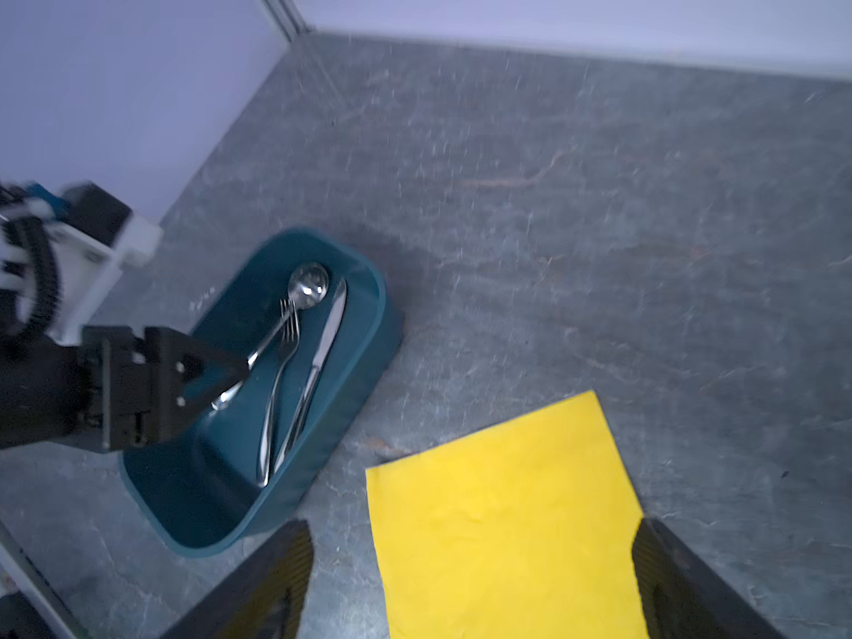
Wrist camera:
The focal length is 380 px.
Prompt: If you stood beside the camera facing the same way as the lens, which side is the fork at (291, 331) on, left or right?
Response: left

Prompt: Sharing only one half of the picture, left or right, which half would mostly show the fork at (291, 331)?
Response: left

